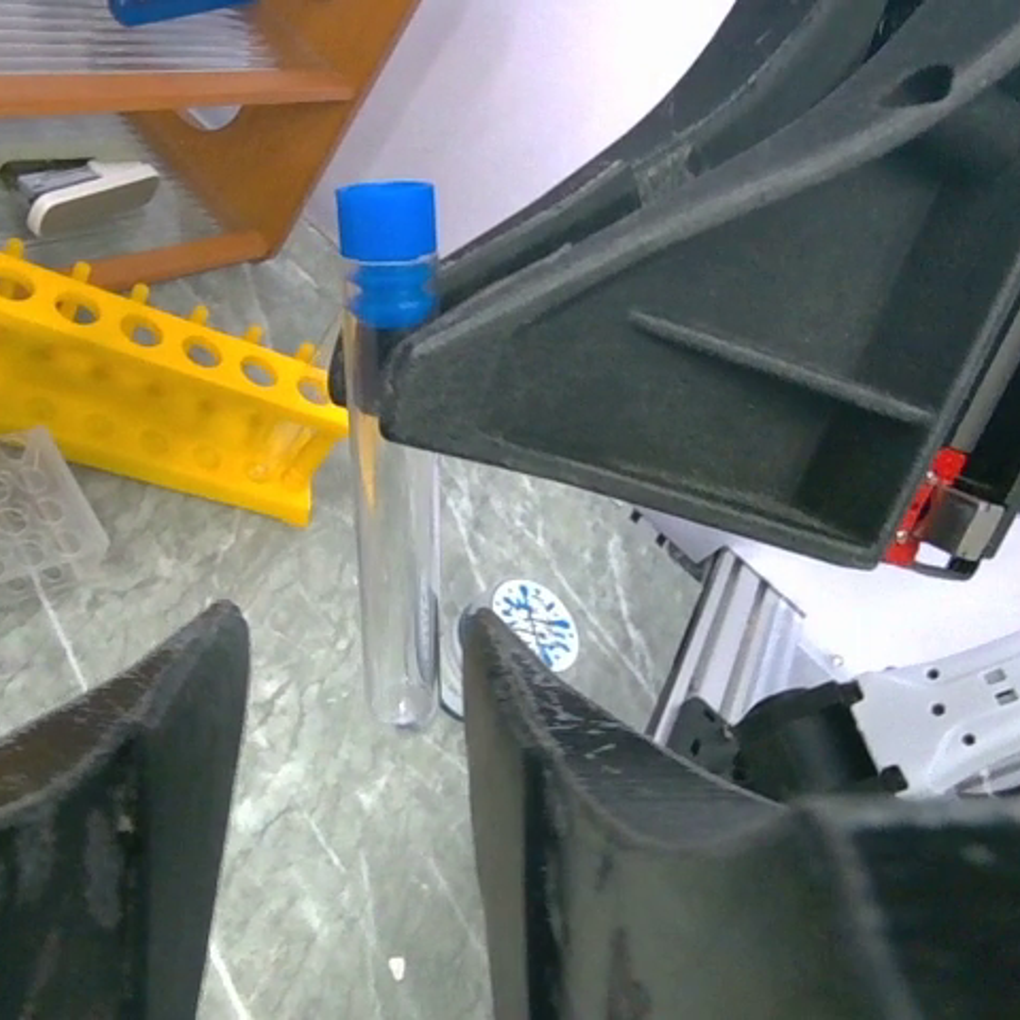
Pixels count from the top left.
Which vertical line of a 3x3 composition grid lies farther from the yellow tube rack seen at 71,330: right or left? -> right
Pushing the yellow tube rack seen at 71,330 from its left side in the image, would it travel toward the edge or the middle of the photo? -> the middle
